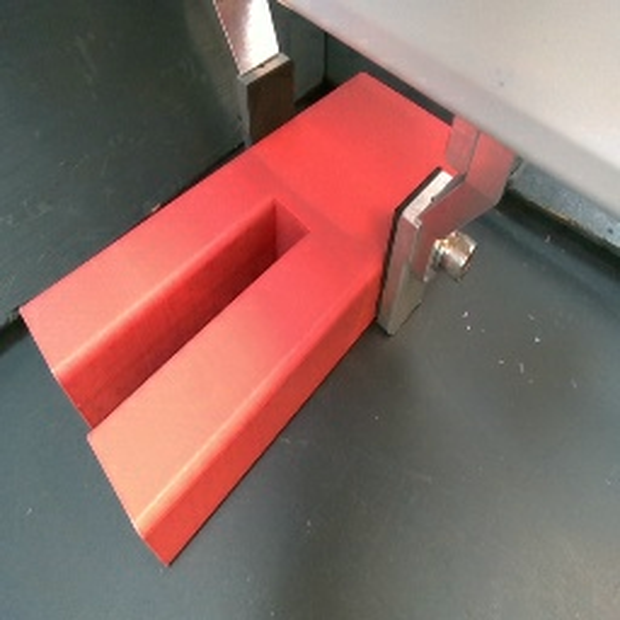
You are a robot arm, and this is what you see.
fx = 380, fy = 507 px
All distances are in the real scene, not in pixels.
The direct distance between pixel <381, 330> and pixel <112, 495> works out to 9 cm.
The estimated depth of pixel <454, 410> from the camera is 12 cm.
Seen from the camera, of pixel <112, 495> and pixel <427, 359> the further one is pixel <427, 359>.
Pixel <168, 286> is at a depth of 11 cm.
From where the picture was taken, pixel <613, 451> is about 12 cm away.
Between pixel <548, 485> and pixel <381, 330>, the one closer to the camera is pixel <548, 485>.
